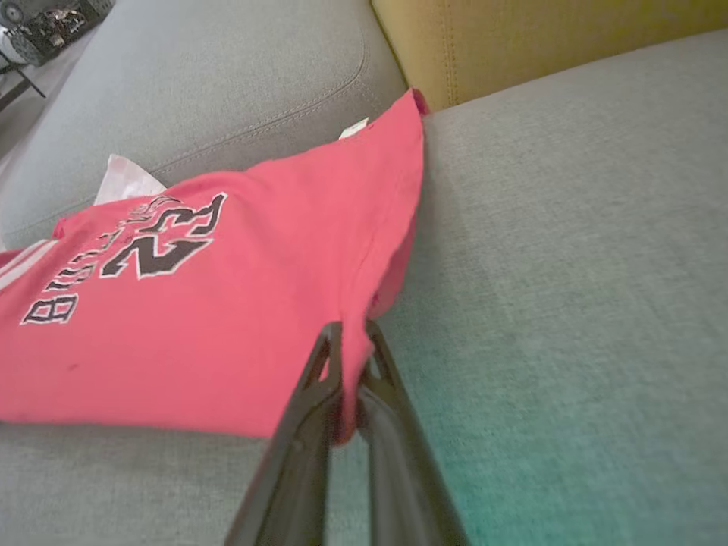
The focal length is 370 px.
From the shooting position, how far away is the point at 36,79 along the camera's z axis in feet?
7.114

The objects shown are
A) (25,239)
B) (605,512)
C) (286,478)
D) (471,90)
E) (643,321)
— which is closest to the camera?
(286,478)

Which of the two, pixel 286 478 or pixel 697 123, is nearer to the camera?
pixel 286 478

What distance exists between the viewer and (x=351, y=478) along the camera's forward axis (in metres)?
0.130

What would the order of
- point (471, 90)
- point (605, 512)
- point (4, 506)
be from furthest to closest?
point (471, 90)
point (4, 506)
point (605, 512)

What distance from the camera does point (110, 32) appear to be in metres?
0.676

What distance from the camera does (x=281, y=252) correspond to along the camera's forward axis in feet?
0.632

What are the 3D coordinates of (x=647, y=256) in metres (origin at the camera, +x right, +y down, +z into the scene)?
(0.114, -0.006, 0.154)

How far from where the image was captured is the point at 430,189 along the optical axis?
21.2 cm

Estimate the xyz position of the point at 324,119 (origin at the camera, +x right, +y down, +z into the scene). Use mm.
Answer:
(-41, -158, 398)

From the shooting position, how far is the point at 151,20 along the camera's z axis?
598 mm

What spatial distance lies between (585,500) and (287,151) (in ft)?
1.259

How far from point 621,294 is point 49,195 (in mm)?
568

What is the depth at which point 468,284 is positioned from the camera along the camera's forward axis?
0.547 ft

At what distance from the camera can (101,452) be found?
0.164m

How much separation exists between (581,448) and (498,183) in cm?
13.1

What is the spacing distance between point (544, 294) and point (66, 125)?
0.614m

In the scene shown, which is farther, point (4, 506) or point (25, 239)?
point (25, 239)

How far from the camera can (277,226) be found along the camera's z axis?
0.690ft

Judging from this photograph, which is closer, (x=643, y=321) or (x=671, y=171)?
(x=643, y=321)

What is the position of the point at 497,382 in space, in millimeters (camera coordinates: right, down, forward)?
(50, 41, 139)

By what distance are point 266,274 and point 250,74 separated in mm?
325

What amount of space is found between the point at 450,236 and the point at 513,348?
6.4 centimetres
